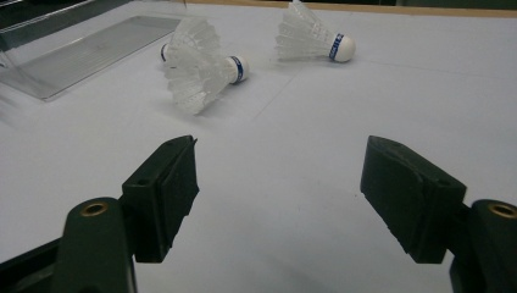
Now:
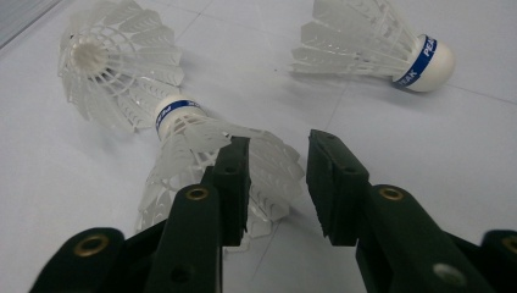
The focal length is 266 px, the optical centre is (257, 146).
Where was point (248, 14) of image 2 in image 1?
[257, 42]
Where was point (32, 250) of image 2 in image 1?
[140, 121]
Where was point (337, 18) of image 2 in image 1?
[294, 22]
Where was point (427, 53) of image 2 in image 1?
[338, 39]
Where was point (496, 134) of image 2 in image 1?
[379, 74]
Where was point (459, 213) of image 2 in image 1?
[356, 97]
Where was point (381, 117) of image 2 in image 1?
[322, 71]
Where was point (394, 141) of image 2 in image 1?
[328, 78]
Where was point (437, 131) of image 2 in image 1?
[350, 74]
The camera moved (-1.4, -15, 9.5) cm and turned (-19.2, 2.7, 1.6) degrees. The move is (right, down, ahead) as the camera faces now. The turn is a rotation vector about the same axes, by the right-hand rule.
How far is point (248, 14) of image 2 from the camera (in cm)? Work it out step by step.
Match in image 1: (257, 42)
Lens distortion: small
With the camera's turn undone = (257, 42) rotated by (19.2, -2.7, -1.6) degrees = (238, -82)
Shift in y = -82 - 14 = -96 px
Pixels from centre = -82 - 146 = -228 px
Depth = (focal length · move down - pixels from centre · move ahead) / shift = (266 · (-15) - (-228) · 9.5) / (-96) = (-3990 - (-2166)) / (-96) = -1824 / (-96) = 19.0 cm
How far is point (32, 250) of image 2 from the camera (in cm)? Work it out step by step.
Match in image 1: (140, 121)
Lens distortion: small
With the camera's turn undone = (140, 121) rotated by (19.2, -2.7, -1.6) degrees = (111, 27)
Shift in y = 27 - 250 = -223 px
Pixels from centre = 27 - 146 = -119 px
Depth = (focal length · move down - pixels from centre · move ahead) / shift = (266 · (-15) - (-119) · 9.5) / (-223) = (-3990 - (-1130.5)) / (-223) = -2859.5 / (-223) = 12.8 cm
